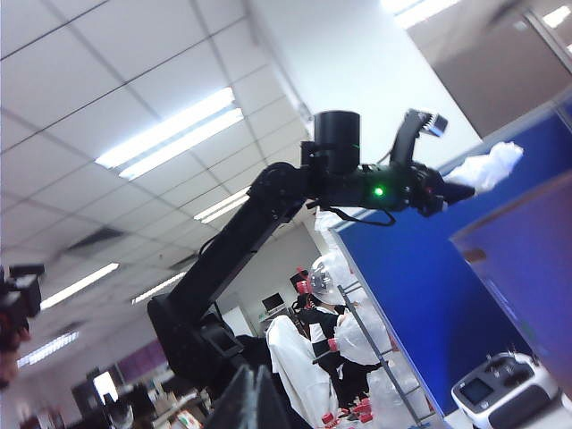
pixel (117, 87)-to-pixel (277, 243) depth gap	277 centimeters.
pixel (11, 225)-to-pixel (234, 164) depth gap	84 centimeters.
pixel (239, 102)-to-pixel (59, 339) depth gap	194 centimeters.
